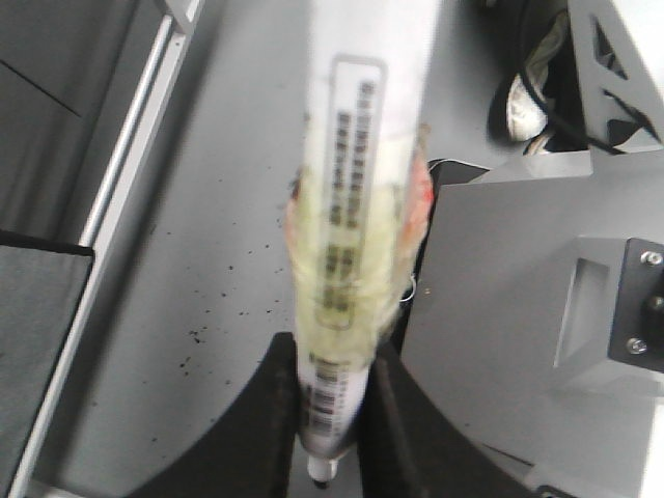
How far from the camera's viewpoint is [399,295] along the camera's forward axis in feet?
0.285

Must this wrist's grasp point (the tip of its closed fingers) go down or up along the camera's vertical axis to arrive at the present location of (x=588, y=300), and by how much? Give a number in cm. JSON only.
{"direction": "down", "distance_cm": 3.0}

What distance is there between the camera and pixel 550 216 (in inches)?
21.57

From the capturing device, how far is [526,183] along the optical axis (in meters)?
0.613

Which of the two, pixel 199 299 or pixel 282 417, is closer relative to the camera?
pixel 282 417

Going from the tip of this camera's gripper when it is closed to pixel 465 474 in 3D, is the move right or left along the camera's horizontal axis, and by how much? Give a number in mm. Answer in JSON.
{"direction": "right", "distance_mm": 18}

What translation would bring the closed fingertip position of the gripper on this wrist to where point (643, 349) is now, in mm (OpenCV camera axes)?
(170, 33, 166)

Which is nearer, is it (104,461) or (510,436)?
(510,436)

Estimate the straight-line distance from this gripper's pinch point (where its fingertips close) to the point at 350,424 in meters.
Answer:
0.016

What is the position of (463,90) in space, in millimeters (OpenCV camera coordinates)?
(265, -279, 1043)

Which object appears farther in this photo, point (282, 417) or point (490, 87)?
point (490, 87)

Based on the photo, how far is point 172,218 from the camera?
1008 millimetres

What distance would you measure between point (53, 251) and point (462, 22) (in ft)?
2.926

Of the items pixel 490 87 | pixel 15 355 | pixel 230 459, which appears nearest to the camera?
pixel 230 459

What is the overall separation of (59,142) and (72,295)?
42.8 centimetres

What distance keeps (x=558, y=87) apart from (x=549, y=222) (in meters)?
0.539

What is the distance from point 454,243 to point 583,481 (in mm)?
383

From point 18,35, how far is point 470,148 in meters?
0.785

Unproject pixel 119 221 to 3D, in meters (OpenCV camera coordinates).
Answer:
(-0.260, -0.008, 0.629)

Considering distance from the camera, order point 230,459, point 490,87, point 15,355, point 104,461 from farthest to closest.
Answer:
point 490,87, point 104,461, point 15,355, point 230,459

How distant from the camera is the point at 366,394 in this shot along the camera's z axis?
98 millimetres

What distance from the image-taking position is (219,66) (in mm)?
1051

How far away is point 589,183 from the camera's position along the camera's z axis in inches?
19.96

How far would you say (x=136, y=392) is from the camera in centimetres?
96.4

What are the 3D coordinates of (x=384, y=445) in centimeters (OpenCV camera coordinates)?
(0.8, 3.5, 8.2)

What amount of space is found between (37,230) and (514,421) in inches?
32.82

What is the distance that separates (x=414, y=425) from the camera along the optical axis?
0.079 m
